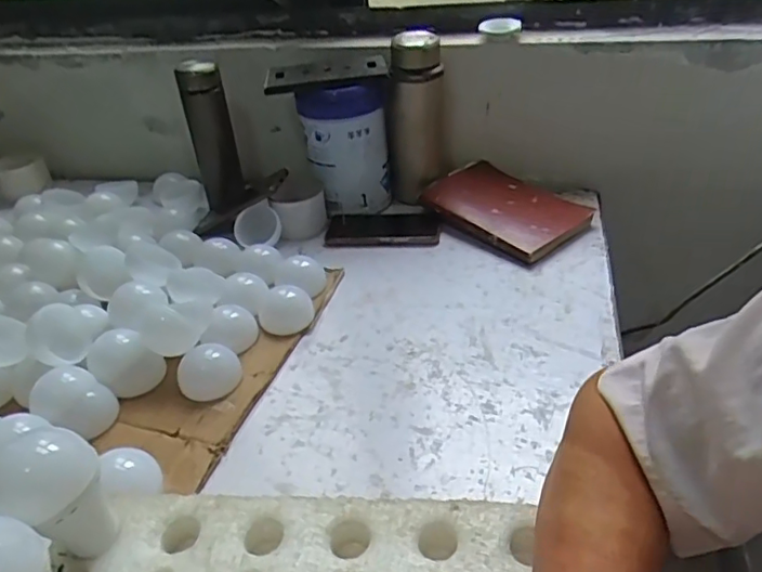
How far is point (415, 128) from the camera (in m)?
0.889
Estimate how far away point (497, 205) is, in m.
0.883
